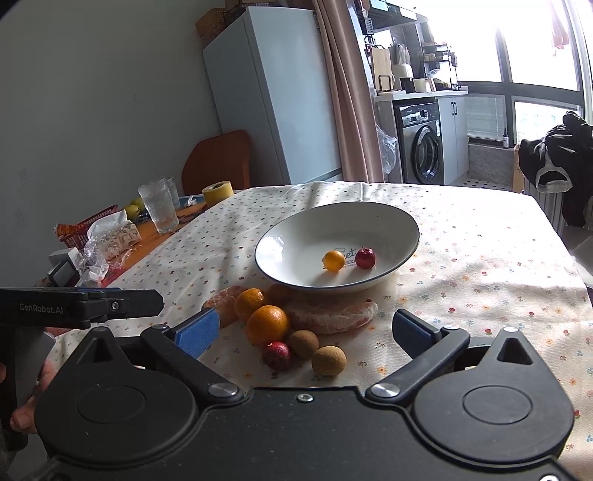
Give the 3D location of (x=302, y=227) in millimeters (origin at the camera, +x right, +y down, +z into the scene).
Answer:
(-3, -25, 411)

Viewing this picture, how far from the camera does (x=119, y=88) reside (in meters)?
0.98

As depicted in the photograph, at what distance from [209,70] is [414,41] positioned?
216.6 cm

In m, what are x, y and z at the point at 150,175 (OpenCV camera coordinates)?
(-0.796, -0.354, 1.240)

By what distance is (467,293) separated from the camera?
9.82 inches

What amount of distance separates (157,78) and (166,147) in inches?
15.68

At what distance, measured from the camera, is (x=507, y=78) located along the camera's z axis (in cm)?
166.2

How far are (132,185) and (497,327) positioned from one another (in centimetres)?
148.6

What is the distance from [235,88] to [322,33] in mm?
503

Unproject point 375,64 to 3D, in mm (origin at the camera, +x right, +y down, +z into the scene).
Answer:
(445, -1130, 1436)

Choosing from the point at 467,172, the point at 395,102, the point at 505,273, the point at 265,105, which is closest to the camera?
the point at 505,273

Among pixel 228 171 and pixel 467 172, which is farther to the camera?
pixel 467 172

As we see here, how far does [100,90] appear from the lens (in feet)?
3.00

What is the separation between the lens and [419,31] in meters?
2.02

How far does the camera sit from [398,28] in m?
2.10

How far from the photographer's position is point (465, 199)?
435 millimetres

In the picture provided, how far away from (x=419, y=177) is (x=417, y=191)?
145.5 centimetres

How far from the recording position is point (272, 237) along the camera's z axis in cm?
38.2

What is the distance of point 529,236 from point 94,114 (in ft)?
5.28

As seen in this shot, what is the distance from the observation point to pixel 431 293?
0.868 feet

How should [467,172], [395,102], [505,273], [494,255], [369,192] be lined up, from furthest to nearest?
[467,172] → [395,102] → [369,192] → [494,255] → [505,273]

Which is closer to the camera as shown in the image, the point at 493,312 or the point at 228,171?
the point at 493,312

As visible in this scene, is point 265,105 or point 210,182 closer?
point 265,105
